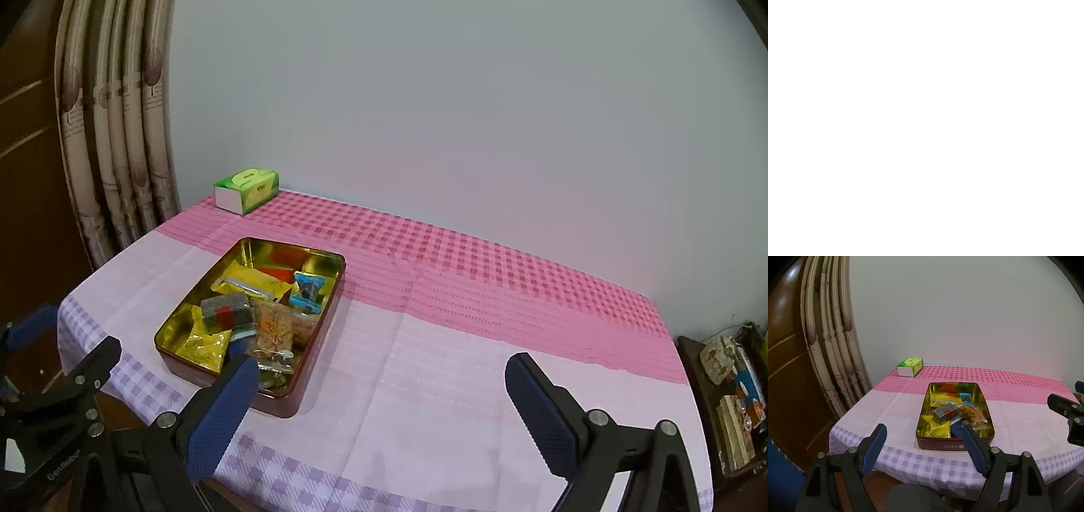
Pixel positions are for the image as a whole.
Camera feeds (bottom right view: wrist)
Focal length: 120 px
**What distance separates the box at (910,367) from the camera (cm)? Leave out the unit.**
58.0

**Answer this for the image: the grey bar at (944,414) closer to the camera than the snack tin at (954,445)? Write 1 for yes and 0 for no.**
0

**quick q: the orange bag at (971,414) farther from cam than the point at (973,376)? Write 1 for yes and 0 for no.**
0

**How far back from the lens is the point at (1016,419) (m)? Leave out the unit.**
0.292

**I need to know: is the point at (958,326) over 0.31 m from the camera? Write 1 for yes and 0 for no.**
1

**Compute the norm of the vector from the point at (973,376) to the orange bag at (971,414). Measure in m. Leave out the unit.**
0.322

